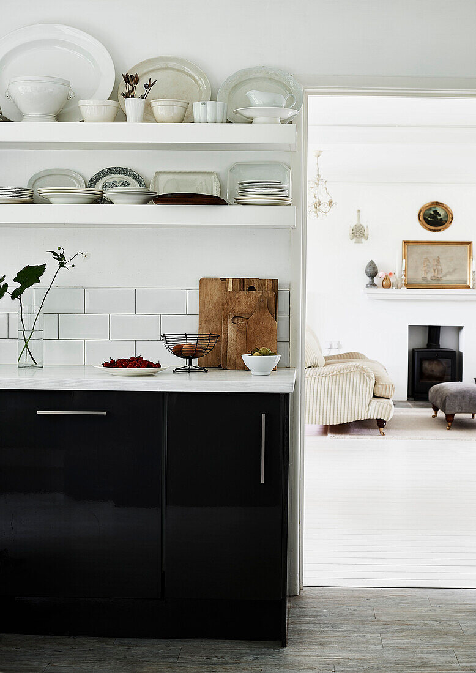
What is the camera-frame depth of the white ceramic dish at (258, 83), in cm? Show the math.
Edge pixels: (217, 96), (303, 96)
True size across the view ~ 36.9 cm
Size in the image = 303 - 217 = 86 px
Focal length ~ 650 px
Distance = focal length * true size / size in the image = 650 * 36.9 / 86 = 278.9 cm
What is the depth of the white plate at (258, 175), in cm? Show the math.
Edge pixels: (227, 183), (291, 179)
True size across the view ~ 28.0 cm
Size in the image = sqrt((291 - 227)**2 + (183 - 179)**2) = 64 px
Distance = focal length * true size / size in the image = 650 * 28.0 / 64 = 284.4 cm
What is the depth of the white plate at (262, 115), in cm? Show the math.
Edge pixels: (233, 111), (298, 111)
True size across the view ~ 26.1 cm
Size in the image = 298 - 233 = 65 px
Distance = focal length * true size / size in the image = 650 * 26.1 / 65 = 261.0 cm
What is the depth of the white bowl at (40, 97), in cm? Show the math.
Edge pixels: (5, 95), (74, 95)
True size across the view ~ 27.4 cm
Size in the image = 74 - 5 = 69 px
Distance = focal length * true size / size in the image = 650 * 27.4 / 69 = 258.1 cm
